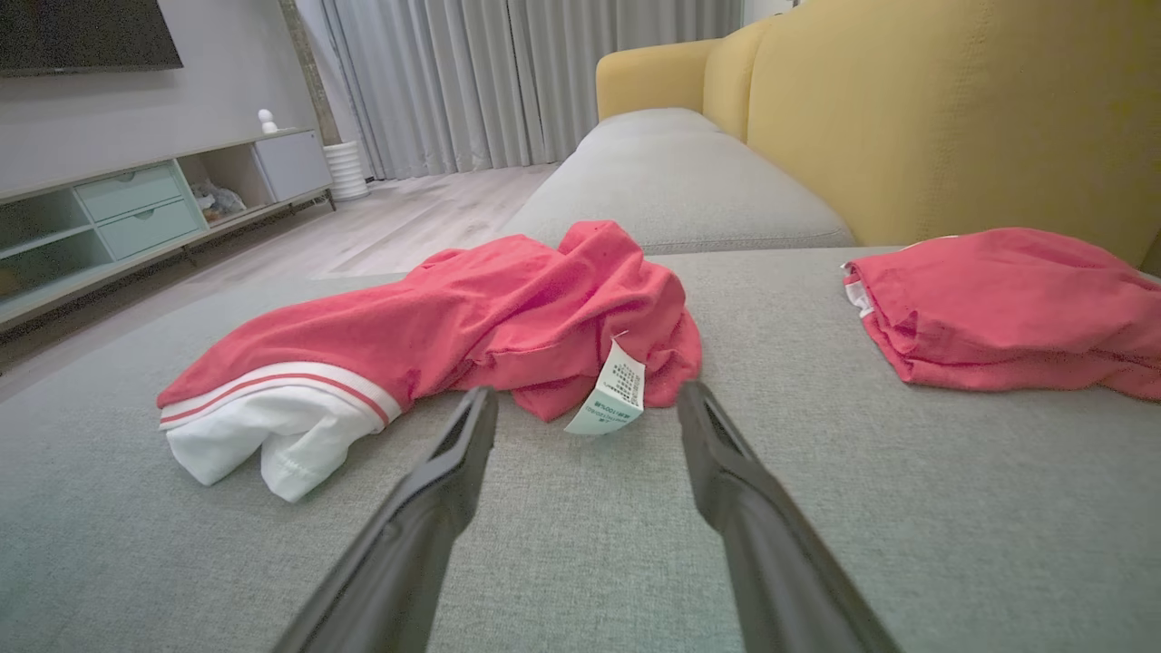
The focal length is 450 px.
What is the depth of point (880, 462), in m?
0.203
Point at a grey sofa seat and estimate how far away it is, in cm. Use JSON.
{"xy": [731, 211], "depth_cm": 65.5}
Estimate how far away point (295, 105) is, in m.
3.006
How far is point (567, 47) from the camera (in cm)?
325.2
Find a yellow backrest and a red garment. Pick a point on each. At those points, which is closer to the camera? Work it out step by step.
Yellow backrest: pixel (957, 114), depth ≈ 47.7 cm
Red garment: pixel (502, 318), depth ≈ 24.6 cm
Compare the depths: 24.6 < 47.7
Closer: red garment
